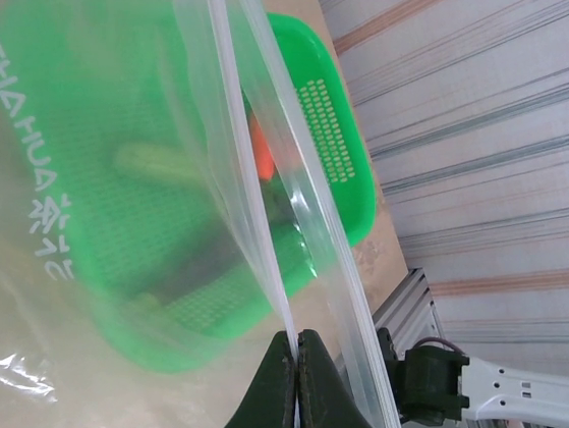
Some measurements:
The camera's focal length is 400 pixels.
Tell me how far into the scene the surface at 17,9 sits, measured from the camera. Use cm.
About 31.9 cm.
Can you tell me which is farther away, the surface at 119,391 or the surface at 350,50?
The surface at 350,50.
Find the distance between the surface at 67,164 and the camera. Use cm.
About 32.6 cm.
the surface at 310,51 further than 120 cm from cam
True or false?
False.
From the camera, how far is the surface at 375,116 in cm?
About 77.3 cm.
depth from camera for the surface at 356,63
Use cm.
About 76.3 cm.
